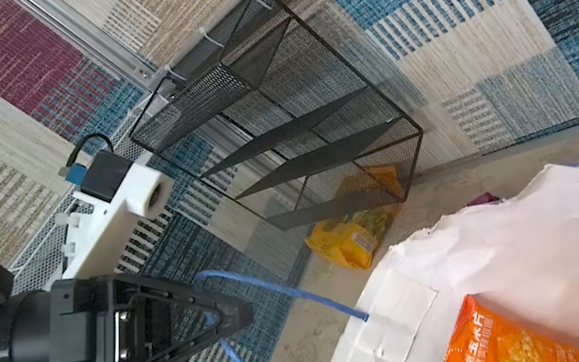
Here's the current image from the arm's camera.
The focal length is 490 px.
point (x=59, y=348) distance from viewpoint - 32 centimeters
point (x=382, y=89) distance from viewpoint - 75 centimeters
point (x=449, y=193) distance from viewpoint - 74 centimeters
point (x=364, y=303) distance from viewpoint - 36 centimeters
